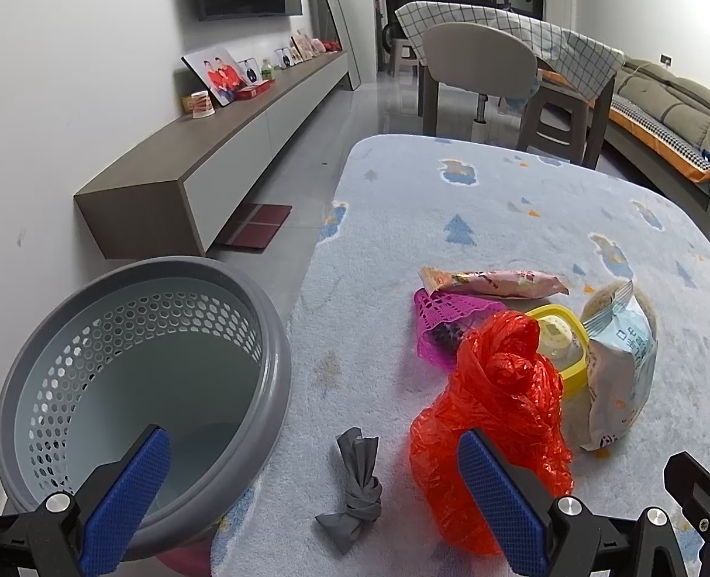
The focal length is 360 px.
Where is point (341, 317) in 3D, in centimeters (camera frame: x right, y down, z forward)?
(-1.0, 2.2, 27.5)

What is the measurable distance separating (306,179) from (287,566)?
4.657 feet

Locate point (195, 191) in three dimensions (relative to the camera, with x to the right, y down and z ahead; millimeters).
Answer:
(-326, -211, 680)

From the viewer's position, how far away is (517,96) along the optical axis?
0.967 m

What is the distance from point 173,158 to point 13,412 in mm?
671

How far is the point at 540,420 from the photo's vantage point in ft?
0.395

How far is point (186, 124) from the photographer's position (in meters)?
0.923

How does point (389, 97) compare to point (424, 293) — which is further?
point (389, 97)

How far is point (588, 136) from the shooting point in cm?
127.2

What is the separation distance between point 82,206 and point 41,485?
72.2 cm

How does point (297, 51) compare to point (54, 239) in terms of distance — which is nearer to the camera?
point (54, 239)

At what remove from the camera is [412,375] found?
0.779 ft

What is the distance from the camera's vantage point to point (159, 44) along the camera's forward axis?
825 mm

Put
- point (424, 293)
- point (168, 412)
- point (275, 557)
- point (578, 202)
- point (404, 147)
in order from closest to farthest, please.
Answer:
point (275, 557) → point (424, 293) → point (168, 412) → point (578, 202) → point (404, 147)

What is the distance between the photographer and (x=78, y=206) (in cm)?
65.4

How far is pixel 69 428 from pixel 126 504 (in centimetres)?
30.7

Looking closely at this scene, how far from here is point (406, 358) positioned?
24.8cm

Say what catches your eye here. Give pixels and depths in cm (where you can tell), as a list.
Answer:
- grey perforated trash basket [140, 382]: 34.9 cm
- crumpled red plastic bag [490, 417]: 13.0 cm
- sofa [683, 113]
- knotted grey rag [356, 487]: 16.7 cm
- pink snack wrapper [490, 282]: 26.5 cm
- low wall cabinet [221, 171]: 79.3 cm
